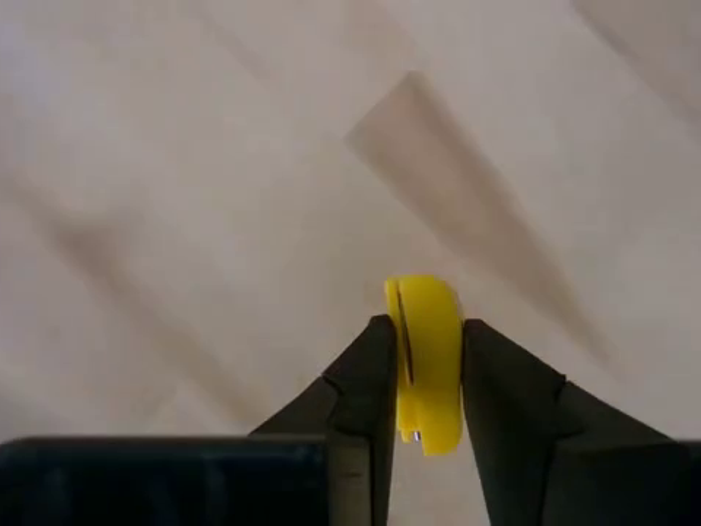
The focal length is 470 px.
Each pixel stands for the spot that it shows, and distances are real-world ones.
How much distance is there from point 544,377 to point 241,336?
4.28 inches

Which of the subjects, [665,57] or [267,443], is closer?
[267,443]

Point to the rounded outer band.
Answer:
(430, 298)

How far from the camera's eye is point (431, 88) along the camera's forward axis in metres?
0.151

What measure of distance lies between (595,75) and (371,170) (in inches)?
3.08

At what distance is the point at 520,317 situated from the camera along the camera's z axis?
151 mm

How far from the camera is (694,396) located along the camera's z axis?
0.480ft

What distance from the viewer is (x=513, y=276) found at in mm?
150

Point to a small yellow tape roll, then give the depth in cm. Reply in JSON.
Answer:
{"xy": [427, 329], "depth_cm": 10.0}

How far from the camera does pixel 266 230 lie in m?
0.157

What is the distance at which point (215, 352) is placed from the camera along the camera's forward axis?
0.160m

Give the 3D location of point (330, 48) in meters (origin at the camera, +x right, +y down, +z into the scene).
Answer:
(-0.006, -0.069, 0.153)

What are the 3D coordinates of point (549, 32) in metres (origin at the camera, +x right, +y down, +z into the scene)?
(0.064, -0.074, 0.147)

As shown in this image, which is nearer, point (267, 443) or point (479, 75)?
point (267, 443)

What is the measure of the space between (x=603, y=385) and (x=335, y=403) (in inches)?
4.74

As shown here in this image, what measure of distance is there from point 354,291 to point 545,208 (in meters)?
0.068

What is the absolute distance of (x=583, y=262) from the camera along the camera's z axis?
148mm

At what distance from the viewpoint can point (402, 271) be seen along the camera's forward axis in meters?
0.154
